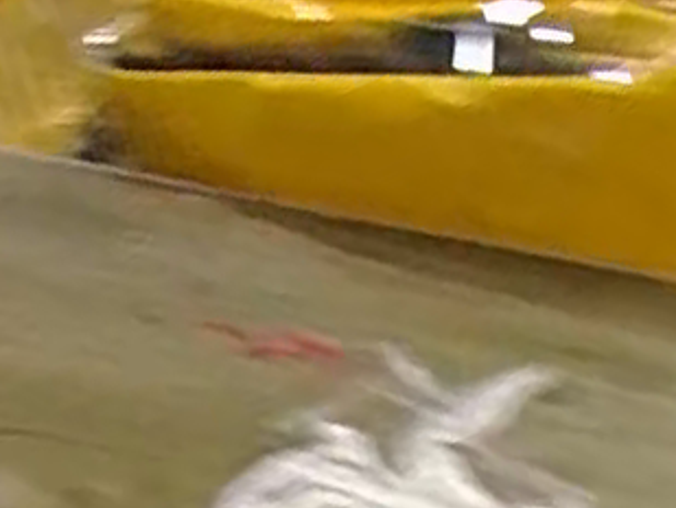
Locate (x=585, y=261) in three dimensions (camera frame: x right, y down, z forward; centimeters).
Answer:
(11.7, 0.4, 73.4)

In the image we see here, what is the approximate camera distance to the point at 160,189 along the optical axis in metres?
0.80

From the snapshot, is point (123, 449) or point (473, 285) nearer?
point (123, 449)

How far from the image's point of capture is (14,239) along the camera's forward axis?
2.508 feet

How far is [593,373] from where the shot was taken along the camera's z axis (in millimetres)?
661

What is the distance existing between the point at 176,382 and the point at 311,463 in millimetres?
94

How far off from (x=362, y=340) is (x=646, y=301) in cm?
14.1

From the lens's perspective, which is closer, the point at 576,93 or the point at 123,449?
the point at 123,449

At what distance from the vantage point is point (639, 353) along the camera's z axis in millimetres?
677

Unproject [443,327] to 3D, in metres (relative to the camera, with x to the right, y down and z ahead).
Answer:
(0.047, 0.033, 0.685)

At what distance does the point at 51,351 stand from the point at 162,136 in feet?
0.57

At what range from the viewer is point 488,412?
2.078 ft

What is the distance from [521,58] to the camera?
29.20 inches

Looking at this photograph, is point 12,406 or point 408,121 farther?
point 408,121

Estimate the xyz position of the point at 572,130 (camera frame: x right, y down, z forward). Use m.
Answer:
(0.106, -0.056, 0.703)

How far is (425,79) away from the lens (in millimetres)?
729

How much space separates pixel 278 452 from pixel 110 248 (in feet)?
0.62

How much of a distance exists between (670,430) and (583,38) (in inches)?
7.98

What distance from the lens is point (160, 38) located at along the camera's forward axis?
822 mm

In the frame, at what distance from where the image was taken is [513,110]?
0.71 meters

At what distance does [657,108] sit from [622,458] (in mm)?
167
